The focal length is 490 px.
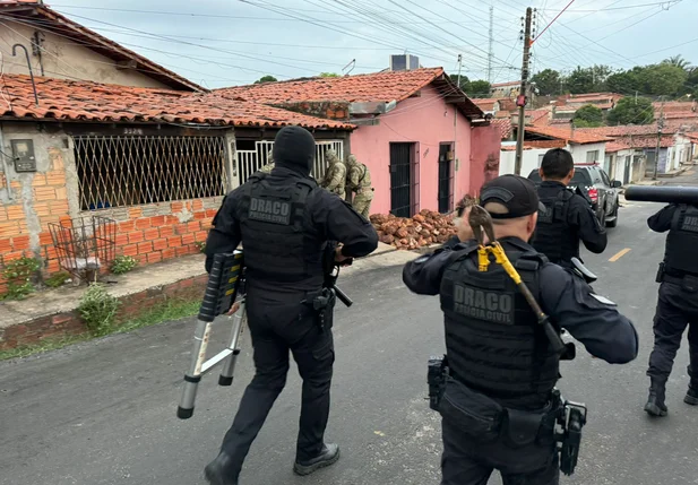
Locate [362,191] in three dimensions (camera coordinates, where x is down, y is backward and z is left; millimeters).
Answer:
(-975, -9305, -260)

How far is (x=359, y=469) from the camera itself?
265 centimetres

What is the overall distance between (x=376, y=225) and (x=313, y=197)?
7.59m

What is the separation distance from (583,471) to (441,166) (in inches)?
448

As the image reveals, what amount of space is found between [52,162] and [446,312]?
17.6 feet

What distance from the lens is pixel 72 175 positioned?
573 centimetres

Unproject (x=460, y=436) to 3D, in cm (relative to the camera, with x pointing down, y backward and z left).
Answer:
(71, -177, -41)

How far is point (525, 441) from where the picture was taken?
64.9 inches

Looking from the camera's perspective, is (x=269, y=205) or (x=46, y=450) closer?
(x=269, y=205)

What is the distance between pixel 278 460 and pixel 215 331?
230cm

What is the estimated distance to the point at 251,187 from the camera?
8.06ft

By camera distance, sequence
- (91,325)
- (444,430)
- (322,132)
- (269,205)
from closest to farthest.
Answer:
(444,430) < (269,205) < (91,325) < (322,132)

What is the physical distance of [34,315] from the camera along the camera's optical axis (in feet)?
15.0

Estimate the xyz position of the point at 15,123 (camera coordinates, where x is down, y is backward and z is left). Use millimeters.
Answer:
(-1253, -5129, 3521)

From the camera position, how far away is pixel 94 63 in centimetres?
882

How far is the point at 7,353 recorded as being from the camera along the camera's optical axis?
14.0 ft

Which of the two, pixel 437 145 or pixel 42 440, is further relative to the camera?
pixel 437 145

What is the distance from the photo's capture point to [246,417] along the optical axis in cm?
237

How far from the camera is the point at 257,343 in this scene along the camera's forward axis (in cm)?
248

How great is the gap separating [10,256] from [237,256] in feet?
13.4

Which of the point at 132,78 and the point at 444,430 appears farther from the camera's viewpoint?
the point at 132,78

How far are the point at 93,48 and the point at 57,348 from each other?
6454mm

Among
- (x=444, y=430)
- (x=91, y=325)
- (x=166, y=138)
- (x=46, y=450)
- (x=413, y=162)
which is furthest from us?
(x=413, y=162)
